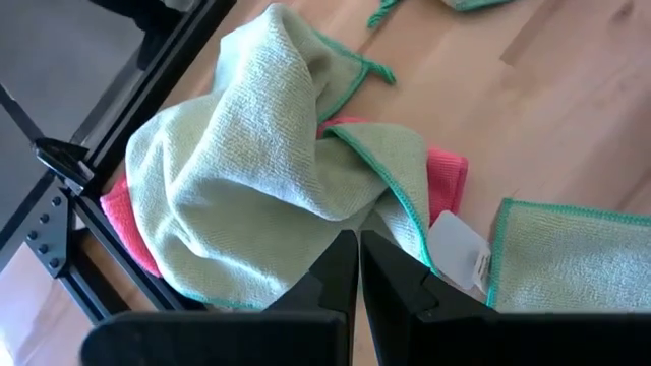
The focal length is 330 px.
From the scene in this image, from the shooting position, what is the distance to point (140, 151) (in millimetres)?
265

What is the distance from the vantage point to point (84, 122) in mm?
1544

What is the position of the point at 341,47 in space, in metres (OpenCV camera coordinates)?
(0.011, -0.116, 0.275)

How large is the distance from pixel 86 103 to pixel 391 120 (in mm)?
1805

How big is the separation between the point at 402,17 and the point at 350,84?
6.9cm

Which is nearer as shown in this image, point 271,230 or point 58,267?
point 271,230

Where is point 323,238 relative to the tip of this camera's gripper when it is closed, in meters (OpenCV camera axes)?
(-0.013, 0.018, 0.122)

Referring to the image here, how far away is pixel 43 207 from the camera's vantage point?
1.036 ft

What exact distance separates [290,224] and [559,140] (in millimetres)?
194

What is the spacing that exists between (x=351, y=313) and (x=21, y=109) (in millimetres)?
2293

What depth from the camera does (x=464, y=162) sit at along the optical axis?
22.3 centimetres

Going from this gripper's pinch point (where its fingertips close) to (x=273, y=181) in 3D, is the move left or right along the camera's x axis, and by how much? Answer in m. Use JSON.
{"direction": "left", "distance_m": 0.040}

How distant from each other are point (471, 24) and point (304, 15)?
13.9 cm

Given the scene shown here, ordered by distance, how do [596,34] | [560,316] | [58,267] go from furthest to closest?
1. [58,267]
2. [596,34]
3. [560,316]

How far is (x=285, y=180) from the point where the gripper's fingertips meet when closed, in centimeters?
8.2

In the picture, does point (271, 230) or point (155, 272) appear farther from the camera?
point (155, 272)

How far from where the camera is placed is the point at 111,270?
0.30m

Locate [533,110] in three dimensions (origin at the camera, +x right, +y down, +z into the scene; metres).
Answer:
(0.145, -0.054, 0.232)

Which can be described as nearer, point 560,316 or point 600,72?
point 560,316

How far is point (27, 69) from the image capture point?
170.2cm

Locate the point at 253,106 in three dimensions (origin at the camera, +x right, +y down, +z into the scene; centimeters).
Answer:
(-4.0, -4.2, 17.4)

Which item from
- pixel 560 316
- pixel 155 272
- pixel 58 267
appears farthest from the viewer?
pixel 58 267

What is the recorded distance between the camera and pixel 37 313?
31.3 cm

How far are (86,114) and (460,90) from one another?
5.976 ft

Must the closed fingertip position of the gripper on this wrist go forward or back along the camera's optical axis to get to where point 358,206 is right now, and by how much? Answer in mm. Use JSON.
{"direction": "forward", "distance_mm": 97}

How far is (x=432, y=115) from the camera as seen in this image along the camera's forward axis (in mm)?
250

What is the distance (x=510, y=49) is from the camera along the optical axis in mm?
241
